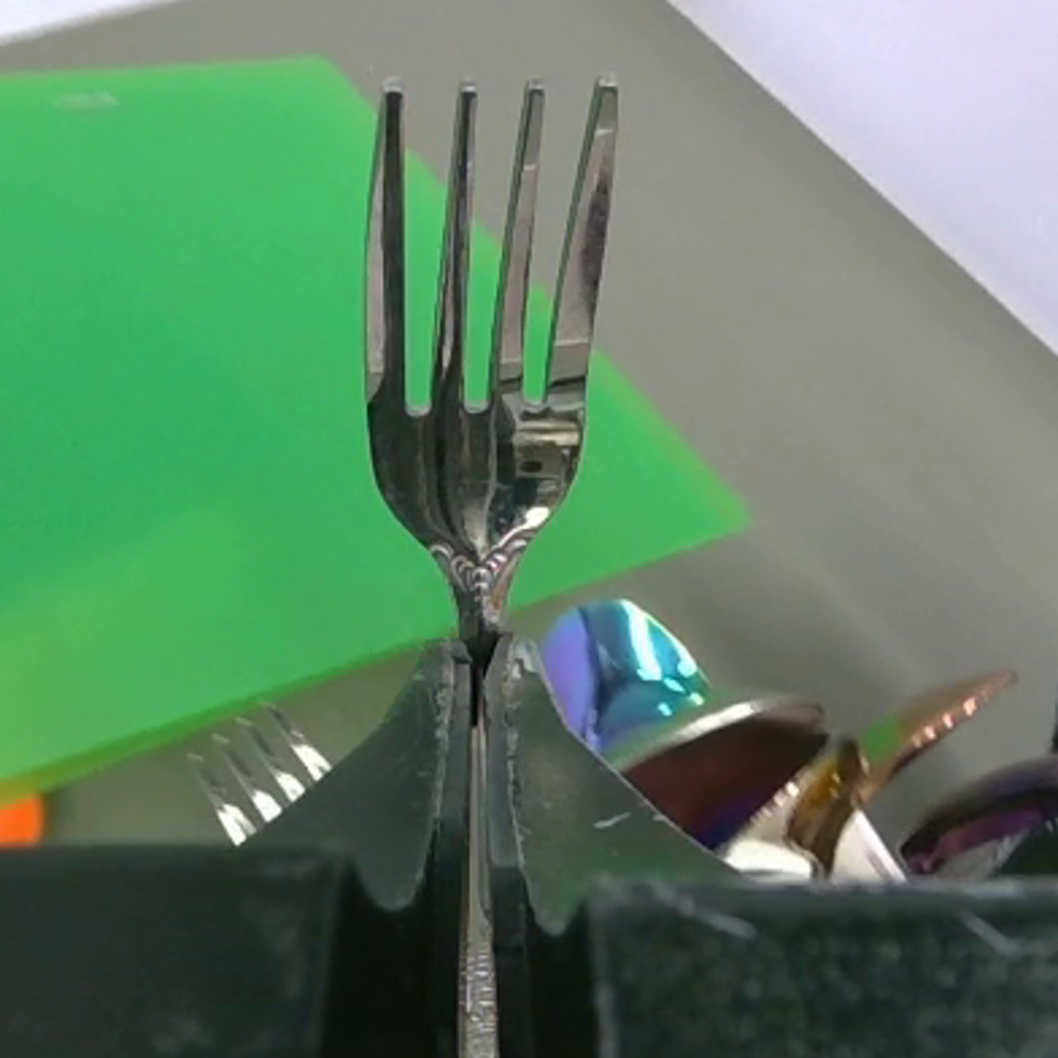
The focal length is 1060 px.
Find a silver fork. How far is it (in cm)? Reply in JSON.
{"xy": [257, 765], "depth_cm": 33.9}
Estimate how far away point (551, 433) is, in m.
0.130
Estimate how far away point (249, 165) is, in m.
0.412
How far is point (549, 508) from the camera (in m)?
0.132
